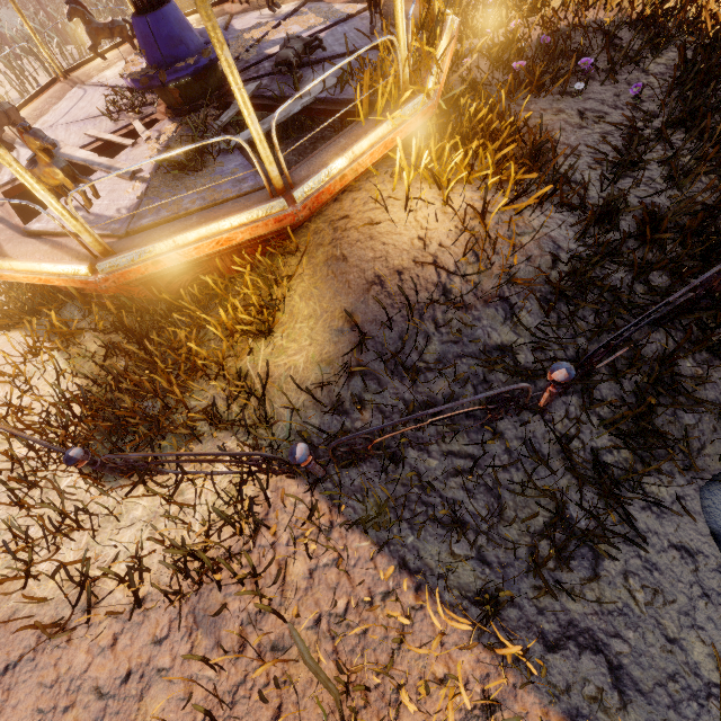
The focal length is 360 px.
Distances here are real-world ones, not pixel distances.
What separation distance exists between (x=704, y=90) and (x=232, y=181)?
614cm

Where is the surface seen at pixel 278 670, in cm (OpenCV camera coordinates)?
(-56, 214, 248)

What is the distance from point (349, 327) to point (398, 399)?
0.96 metres

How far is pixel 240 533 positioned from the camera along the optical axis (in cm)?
297

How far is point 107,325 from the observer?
16.1 ft

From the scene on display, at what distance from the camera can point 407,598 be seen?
265cm

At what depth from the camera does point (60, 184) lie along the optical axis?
12.9ft

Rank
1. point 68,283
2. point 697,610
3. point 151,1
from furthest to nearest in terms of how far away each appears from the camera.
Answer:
point 151,1 → point 68,283 → point 697,610

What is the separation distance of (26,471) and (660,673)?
5.38 metres

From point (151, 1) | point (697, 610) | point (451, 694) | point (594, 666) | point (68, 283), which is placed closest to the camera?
point (451, 694)

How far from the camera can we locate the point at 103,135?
543 cm

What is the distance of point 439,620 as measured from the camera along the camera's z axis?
2.58 m

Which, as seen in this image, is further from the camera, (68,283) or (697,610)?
(68,283)

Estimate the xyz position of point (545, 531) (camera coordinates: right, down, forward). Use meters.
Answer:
(1.40, 1.29, 2.73)

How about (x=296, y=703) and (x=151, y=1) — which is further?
(x=151, y=1)

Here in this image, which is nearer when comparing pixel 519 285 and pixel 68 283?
pixel 519 285

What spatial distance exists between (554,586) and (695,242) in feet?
11.9

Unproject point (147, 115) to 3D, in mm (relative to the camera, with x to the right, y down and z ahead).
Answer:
(-3336, -3829, 5633)

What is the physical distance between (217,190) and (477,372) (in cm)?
341

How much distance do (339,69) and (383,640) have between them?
6.65 metres

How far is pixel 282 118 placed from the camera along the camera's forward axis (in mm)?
4656

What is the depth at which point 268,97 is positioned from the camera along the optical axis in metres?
5.13

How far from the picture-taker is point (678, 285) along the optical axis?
3.46 metres
